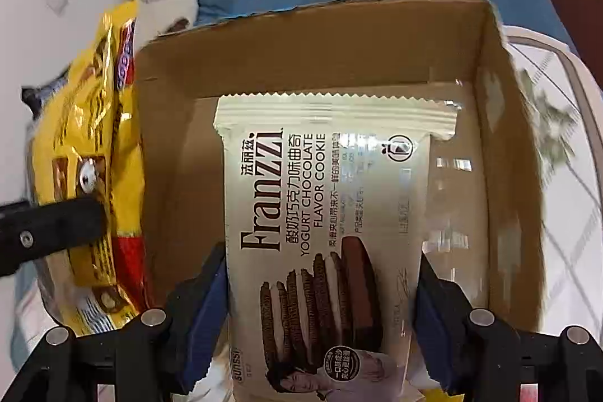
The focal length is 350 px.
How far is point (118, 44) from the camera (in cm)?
10.5
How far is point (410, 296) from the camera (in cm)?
9.3
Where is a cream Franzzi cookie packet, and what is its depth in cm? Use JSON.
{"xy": [326, 175], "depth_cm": 9.7}
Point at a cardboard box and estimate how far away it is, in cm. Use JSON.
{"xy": [403, 46], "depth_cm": 28.1}
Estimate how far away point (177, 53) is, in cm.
31.5
